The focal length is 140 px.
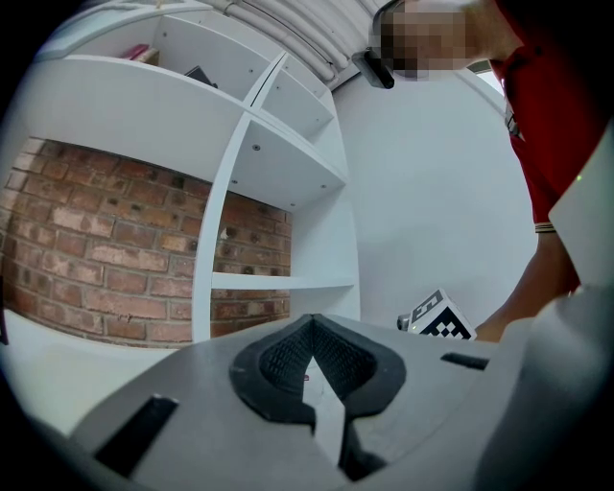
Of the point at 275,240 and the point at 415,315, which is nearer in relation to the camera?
the point at 415,315

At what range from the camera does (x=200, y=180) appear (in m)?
0.379

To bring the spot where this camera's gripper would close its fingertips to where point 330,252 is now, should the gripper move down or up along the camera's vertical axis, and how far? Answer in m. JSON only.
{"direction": "up", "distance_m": 0.034}

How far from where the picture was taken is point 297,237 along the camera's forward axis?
464mm

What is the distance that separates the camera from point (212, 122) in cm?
18.2

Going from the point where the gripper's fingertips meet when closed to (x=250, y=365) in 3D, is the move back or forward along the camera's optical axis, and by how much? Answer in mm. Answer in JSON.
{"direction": "back", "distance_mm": 67}

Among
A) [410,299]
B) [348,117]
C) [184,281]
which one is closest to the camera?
[184,281]

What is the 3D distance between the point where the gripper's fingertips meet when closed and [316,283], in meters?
0.103

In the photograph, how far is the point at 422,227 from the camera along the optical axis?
485 millimetres

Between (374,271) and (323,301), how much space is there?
36.2cm

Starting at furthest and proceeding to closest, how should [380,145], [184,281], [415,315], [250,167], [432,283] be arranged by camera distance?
[380,145] → [432,283] → [184,281] → [250,167] → [415,315]

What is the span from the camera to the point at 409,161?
0.548 metres

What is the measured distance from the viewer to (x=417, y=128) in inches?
20.29

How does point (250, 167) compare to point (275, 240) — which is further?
point (275, 240)

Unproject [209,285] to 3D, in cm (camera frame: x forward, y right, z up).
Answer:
(11.8, -9.1, -3.8)

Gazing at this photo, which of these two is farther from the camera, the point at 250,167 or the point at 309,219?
the point at 309,219

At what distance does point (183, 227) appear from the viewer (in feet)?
1.095

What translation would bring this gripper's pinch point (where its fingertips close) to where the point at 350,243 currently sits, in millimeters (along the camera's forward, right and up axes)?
(206, 88, 57)

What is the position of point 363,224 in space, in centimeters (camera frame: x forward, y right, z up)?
(68.0, 27.0, 9.7)

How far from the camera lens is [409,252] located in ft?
1.671

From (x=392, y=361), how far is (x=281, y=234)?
555 millimetres

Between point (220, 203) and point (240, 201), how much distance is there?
37.6 cm

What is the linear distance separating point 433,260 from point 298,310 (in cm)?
51.2

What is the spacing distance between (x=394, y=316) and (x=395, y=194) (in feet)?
1.746

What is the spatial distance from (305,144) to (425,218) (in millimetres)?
530

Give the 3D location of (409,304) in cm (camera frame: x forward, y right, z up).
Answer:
(47.0, 39.1, -23.1)

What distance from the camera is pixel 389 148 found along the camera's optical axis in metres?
0.629
